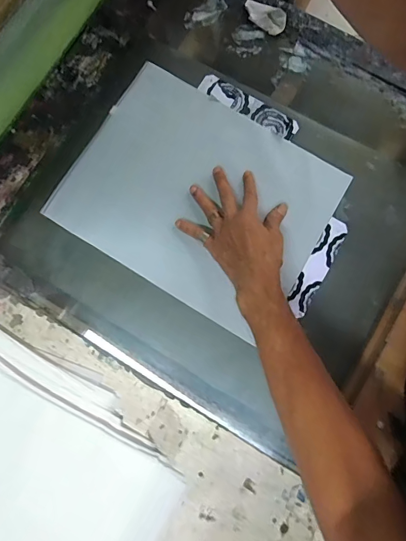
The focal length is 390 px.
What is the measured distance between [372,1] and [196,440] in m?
0.505

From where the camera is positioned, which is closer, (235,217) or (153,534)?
(235,217)

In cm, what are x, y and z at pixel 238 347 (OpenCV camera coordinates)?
(4.9, 9.8, 53.4)

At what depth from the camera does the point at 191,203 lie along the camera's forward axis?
551 millimetres

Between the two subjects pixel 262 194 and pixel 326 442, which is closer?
pixel 326 442

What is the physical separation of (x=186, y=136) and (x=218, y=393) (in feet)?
1.159

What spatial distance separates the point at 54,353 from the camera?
21.71 inches

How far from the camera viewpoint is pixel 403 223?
1.694 feet

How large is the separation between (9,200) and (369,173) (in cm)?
50.8

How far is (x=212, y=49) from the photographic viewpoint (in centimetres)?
55.4

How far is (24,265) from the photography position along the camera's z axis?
0.564 metres

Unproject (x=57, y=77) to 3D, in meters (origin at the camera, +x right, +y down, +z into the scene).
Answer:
(-0.214, -0.285, 0.563)

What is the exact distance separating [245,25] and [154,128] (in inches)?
8.39

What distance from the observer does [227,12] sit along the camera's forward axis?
53.9 cm

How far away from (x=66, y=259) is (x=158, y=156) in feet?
0.619

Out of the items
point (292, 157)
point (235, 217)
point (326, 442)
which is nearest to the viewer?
point (326, 442)

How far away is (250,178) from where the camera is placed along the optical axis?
1.724ft

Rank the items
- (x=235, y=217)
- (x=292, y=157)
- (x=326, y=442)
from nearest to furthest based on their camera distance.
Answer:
(x=326, y=442) → (x=235, y=217) → (x=292, y=157)

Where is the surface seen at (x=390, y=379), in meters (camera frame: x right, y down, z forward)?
(0.242, 0.138, 0.503)

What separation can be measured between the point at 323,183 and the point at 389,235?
119 mm

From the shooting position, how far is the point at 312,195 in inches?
20.74

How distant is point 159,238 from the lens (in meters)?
0.555

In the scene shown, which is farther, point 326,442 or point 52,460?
point 52,460
